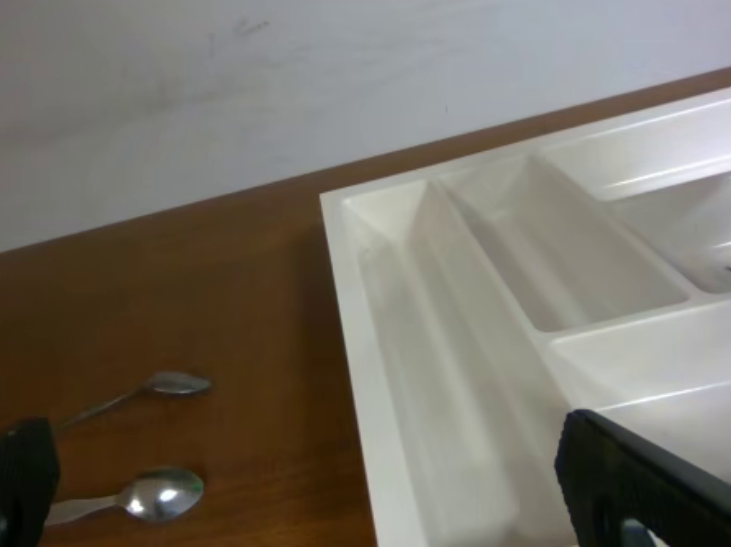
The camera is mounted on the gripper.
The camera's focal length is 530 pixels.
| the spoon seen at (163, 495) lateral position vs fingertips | 3.1 inches to the left |
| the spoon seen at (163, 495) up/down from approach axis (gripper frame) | 6.6 inches down |
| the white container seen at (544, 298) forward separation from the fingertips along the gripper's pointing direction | 9.3 inches |
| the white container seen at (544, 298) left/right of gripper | Right |
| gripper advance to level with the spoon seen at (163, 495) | 4.9 inches |
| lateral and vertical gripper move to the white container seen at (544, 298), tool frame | 6.1 inches to the right; 4.4 inches down |
